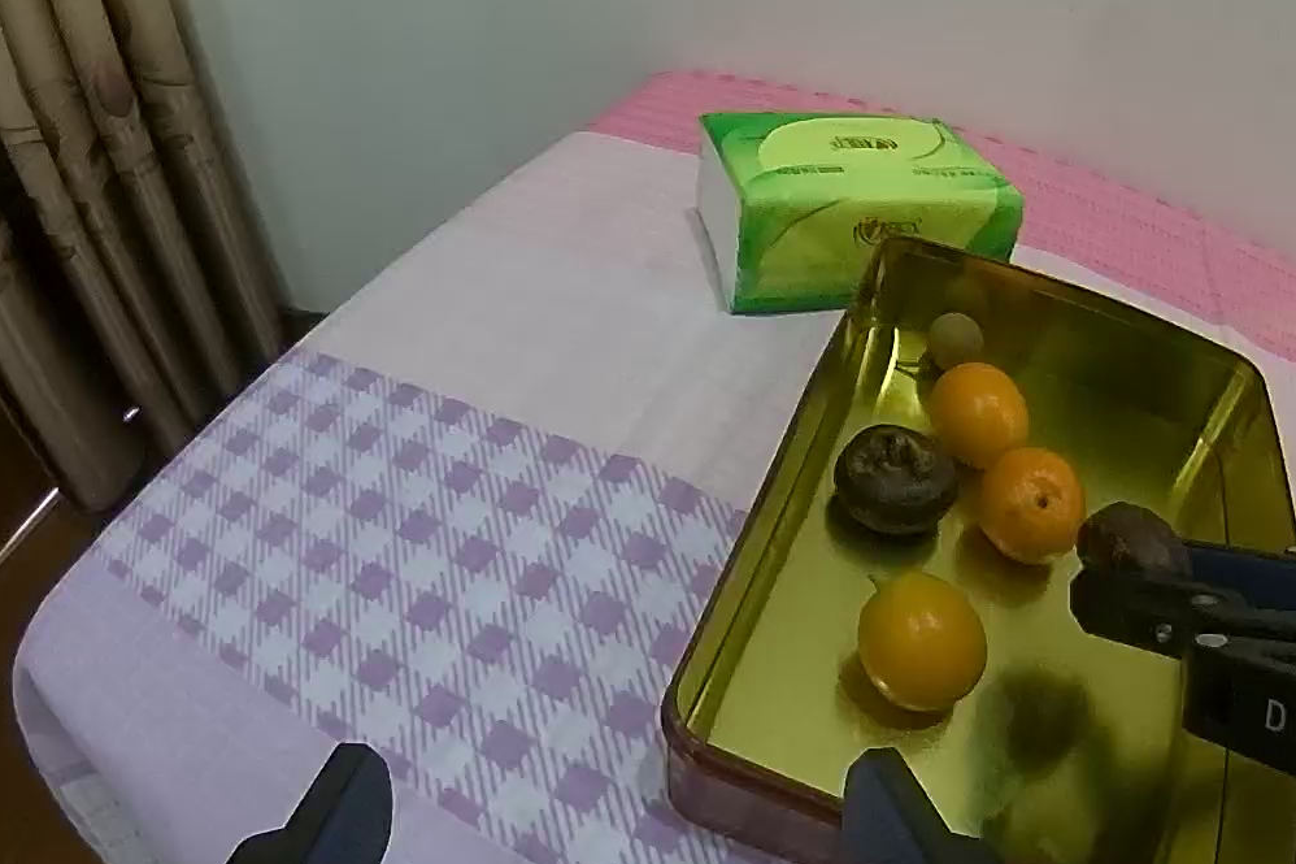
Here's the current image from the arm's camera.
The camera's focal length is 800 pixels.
Suppose the picture is shown in a mirror. Does the gold tin tray near (1068, 759) then appear on the left?
yes
If you cut the photo in half but wanted to keep the dark round fruit near (895, 478), which half would you keep, right or left?
right
Going by the picture, should the dark round fruit near (895, 478) be shifted right or left to make it more off-centre?
right
